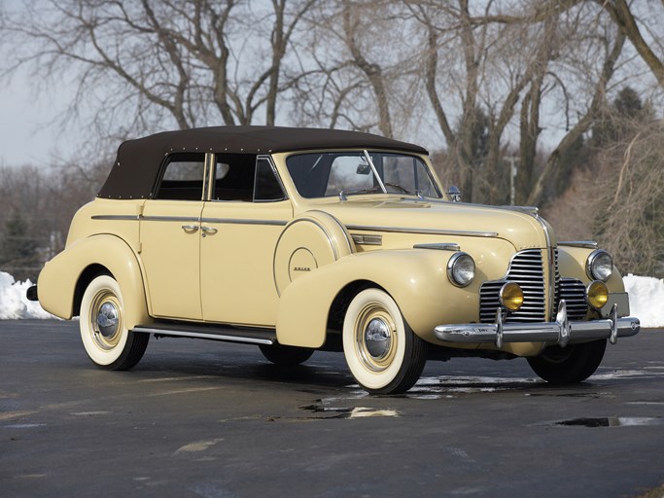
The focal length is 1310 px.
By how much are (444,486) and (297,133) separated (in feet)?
18.4

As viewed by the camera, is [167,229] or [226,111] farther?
[226,111]

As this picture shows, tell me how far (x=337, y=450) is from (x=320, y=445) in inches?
7.7

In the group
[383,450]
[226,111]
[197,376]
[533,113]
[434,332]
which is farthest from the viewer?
[226,111]

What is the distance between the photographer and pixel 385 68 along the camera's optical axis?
27156 millimetres

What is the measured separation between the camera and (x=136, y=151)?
11883mm

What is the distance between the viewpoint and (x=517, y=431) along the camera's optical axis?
288 inches

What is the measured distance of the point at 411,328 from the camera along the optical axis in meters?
8.99

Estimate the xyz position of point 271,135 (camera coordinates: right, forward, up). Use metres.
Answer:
(-0.51, 10.98, 0.95)

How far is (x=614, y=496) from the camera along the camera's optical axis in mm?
5574

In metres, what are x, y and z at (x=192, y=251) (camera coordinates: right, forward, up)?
(-1.16, 10.90, -0.02)

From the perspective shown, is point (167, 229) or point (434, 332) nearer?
point (434, 332)

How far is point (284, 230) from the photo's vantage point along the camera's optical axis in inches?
397

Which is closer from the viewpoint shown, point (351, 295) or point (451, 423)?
point (451, 423)

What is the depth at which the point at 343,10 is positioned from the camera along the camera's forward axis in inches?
1109

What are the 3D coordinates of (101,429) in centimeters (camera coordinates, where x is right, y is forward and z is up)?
(-137, 774, -107)

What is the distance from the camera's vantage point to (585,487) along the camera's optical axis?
226 inches

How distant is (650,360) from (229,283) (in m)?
4.13

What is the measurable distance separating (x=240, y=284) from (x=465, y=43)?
1570cm

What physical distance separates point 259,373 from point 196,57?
29.1 metres

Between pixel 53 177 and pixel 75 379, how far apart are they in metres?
34.5

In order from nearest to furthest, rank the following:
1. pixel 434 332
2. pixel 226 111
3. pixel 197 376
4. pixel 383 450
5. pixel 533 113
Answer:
pixel 383 450, pixel 434 332, pixel 197 376, pixel 533 113, pixel 226 111

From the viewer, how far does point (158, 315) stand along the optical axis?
11.2 meters
